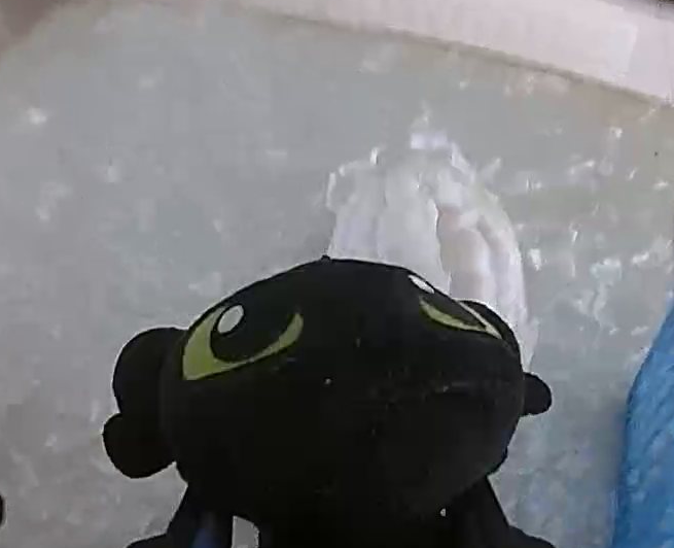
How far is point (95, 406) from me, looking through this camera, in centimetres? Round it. 28 centimetres.
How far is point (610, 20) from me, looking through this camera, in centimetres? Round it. 123 centimetres.
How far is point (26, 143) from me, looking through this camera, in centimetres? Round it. 40 centimetres.
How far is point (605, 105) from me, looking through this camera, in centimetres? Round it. 40 centimetres.
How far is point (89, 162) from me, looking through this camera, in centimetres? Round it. 38 centimetres.
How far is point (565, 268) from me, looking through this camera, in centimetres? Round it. 32 centimetres.
